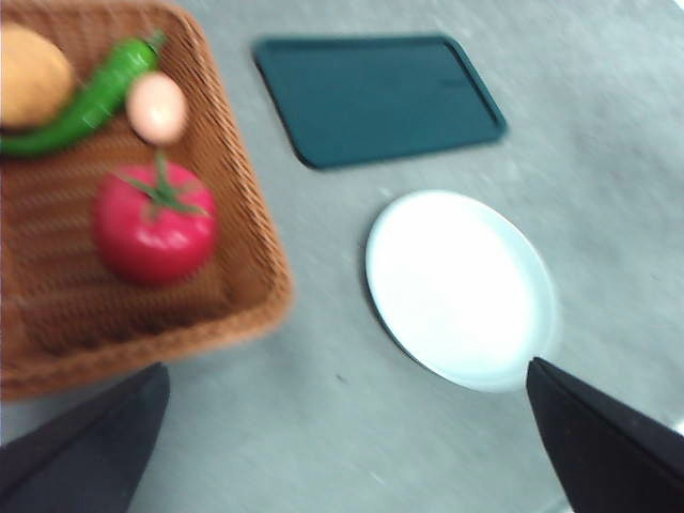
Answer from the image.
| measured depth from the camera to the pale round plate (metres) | 0.450 |
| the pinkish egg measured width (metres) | 0.048 |
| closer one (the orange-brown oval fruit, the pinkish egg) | orange-brown oval fruit |
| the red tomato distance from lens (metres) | 0.302 |
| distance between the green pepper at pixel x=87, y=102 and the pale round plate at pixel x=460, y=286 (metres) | 0.345 |
